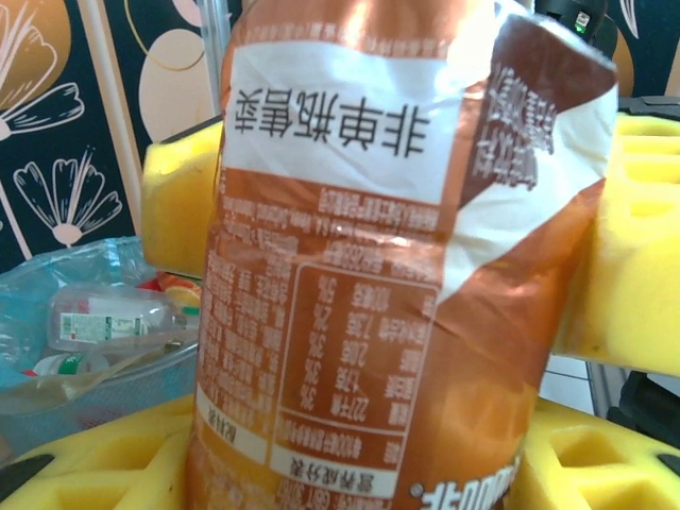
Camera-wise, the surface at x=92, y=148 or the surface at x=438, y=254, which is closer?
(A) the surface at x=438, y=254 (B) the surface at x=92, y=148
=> (A) the surface at x=438, y=254
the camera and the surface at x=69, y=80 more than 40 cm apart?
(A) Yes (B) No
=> (A) Yes
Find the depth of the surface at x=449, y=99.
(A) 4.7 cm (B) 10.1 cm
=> (A) 4.7 cm
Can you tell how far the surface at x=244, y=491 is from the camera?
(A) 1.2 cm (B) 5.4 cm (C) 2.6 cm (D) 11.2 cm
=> (B) 5.4 cm
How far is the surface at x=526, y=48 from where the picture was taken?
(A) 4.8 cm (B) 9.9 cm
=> (A) 4.8 cm
